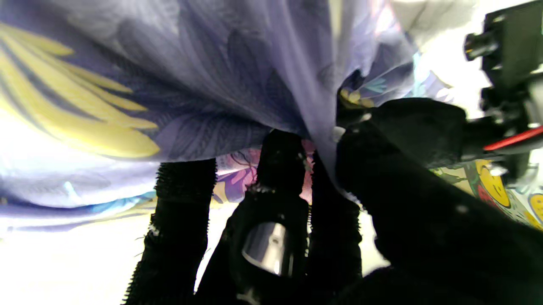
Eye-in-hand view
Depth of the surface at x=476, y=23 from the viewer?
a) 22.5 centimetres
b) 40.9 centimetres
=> a)
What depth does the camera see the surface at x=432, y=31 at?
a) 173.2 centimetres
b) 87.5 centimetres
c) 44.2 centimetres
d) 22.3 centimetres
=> d)
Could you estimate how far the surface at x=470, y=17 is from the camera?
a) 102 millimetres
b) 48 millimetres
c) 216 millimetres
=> c)
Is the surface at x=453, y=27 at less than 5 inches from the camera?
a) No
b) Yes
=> a)
